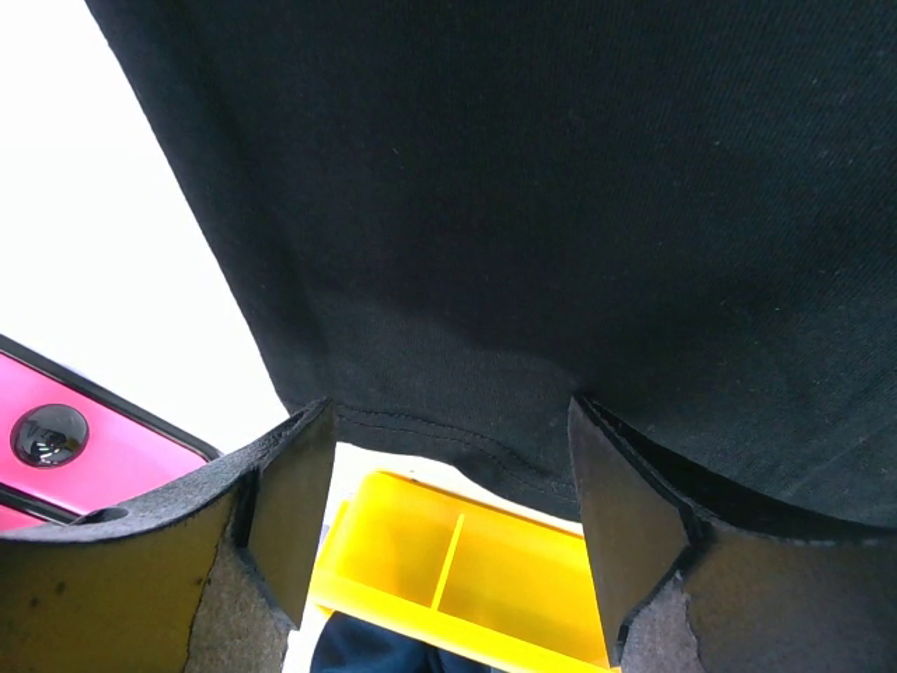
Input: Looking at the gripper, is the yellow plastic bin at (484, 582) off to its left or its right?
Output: Going by the photo, right.
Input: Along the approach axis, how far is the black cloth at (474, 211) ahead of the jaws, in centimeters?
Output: Roughly 0.6 cm ahead of the tips.
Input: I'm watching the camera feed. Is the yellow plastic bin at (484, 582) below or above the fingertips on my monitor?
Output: The yellow plastic bin at (484, 582) appears below the fingertips in the frame.
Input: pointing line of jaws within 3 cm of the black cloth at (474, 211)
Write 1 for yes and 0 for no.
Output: 0
